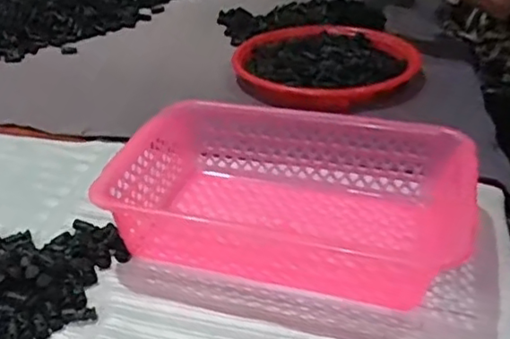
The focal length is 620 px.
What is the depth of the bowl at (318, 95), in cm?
77.5
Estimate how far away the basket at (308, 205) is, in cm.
55.2
